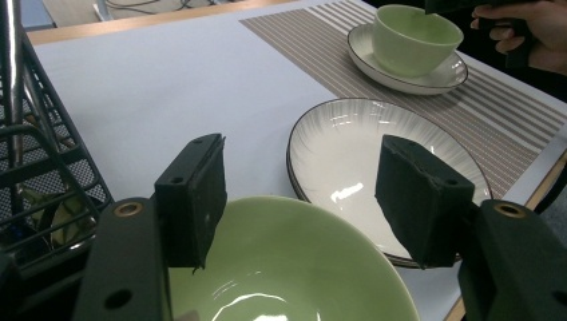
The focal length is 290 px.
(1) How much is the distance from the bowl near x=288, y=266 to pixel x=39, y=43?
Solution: ~0.432m.
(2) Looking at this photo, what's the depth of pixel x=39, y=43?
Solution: ~0.374m.
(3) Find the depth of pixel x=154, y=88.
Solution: ~0.340m.
